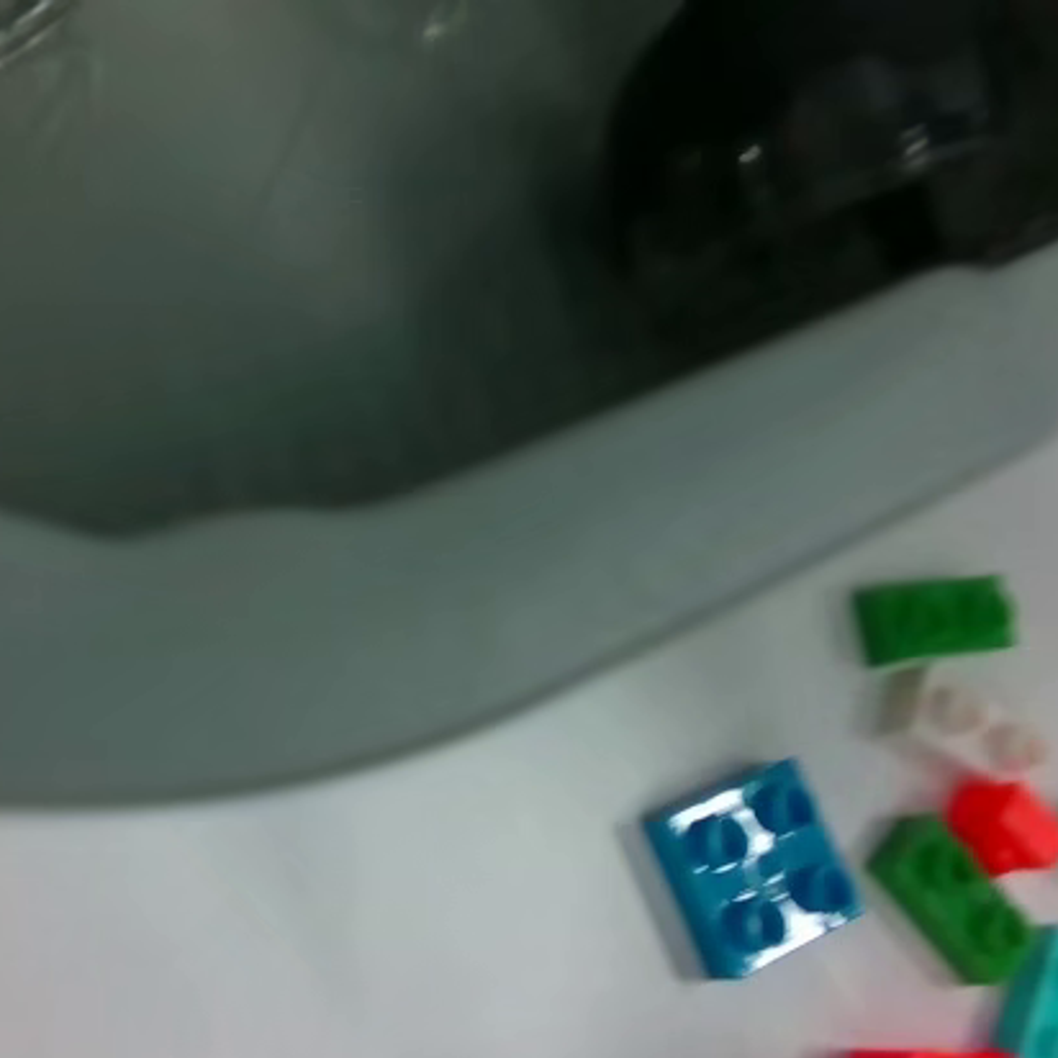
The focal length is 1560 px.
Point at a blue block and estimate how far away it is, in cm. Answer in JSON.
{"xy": [748, 871], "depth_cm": 27.9}
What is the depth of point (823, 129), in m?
0.251
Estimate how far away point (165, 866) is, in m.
0.249
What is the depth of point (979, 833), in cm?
30.1
